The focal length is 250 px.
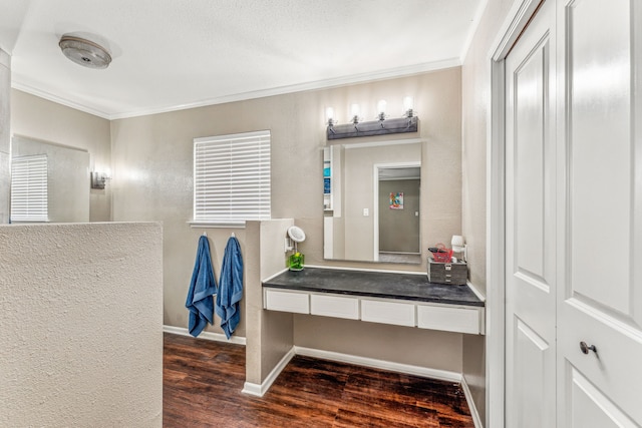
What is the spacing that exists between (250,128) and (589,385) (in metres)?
2.83

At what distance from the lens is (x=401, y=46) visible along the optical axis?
6.24 feet

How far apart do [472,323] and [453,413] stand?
28.4 inches

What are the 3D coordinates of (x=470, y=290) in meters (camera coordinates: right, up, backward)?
(1.01, -0.51, -1.71)

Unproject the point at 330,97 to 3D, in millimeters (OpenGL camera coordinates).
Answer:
(90, 1096, -2389)

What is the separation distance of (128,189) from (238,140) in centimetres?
160

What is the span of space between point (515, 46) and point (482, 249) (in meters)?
1.07

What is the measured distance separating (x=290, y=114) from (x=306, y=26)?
876mm

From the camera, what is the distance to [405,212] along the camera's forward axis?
2.18 meters

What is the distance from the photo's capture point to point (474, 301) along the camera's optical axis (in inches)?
59.4

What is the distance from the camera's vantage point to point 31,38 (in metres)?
1.80

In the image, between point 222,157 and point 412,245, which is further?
point 222,157

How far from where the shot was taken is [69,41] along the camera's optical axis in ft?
5.81

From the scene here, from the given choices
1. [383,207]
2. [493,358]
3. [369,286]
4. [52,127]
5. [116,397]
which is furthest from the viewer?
[52,127]

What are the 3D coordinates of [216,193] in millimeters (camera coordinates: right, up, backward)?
(-1162, 222, -2811)

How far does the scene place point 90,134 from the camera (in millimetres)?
2969

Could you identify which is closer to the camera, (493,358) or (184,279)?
(493,358)

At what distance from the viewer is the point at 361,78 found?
2.28m

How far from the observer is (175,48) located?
1.94 m

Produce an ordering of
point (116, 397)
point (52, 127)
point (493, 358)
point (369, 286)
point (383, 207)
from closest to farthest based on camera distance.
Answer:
point (116, 397)
point (493, 358)
point (369, 286)
point (383, 207)
point (52, 127)

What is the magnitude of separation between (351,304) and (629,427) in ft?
4.21

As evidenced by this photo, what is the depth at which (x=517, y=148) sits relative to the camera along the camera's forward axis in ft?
4.01

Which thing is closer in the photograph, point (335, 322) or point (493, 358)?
point (493, 358)
